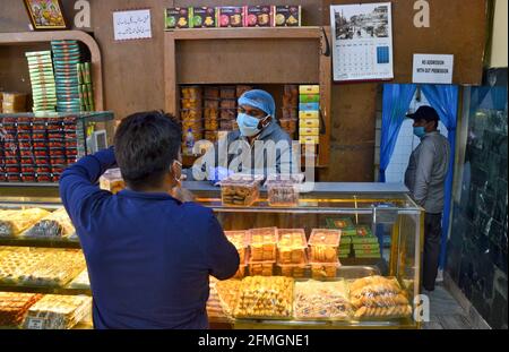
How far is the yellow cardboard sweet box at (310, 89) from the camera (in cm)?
413.7
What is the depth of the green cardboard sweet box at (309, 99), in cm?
414.1
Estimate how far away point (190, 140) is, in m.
4.426
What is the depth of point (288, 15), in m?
4.078
